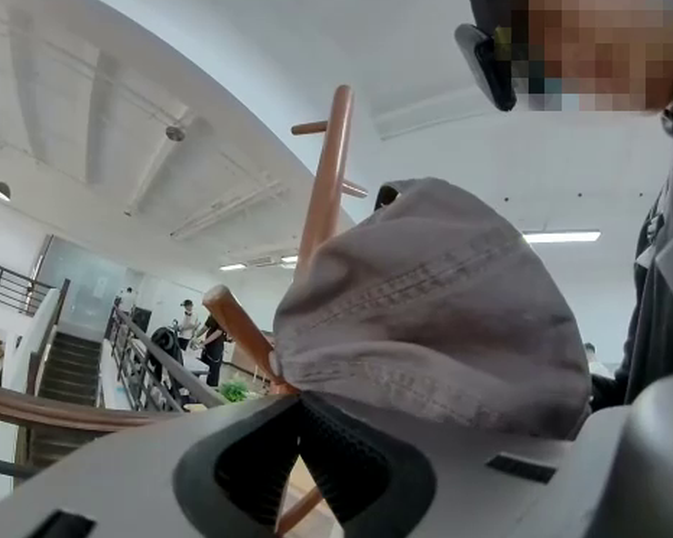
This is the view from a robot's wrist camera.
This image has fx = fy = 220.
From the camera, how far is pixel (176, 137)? 5.2 ft.
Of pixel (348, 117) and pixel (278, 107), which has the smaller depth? Pixel (348, 117).
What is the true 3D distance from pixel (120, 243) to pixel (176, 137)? 15.4 ft.
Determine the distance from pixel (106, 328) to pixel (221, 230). 13.0 ft.
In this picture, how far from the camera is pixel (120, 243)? 13.0 ft.
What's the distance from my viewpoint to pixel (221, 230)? 15.2 ft.
